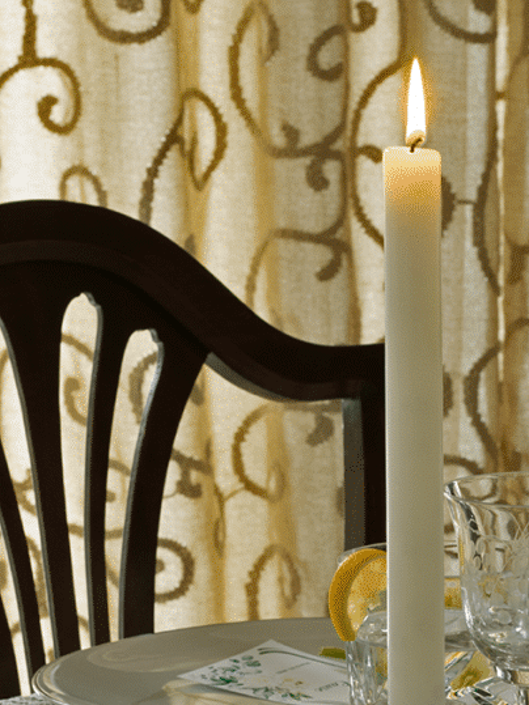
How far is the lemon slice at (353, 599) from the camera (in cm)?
179.8
